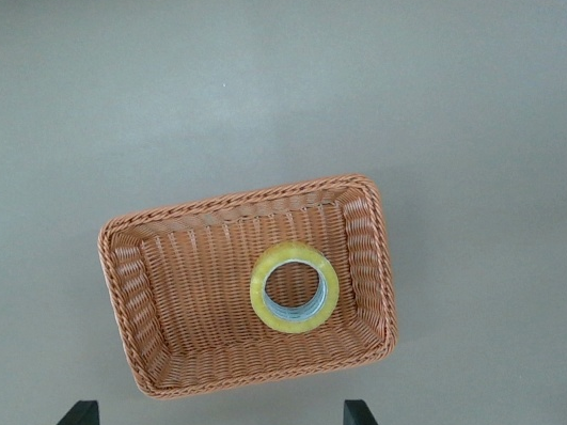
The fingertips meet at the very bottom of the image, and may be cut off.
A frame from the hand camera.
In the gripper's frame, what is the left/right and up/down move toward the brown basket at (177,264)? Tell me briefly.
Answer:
Translate 8.5 centimeters left and 1.4 centimeters up.
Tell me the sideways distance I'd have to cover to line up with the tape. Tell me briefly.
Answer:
Looks like 7.6 centimeters right.
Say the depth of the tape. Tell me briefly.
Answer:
Close to 52.0 centimeters.
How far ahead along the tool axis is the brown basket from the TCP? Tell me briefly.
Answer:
It's 39.1 centimeters.
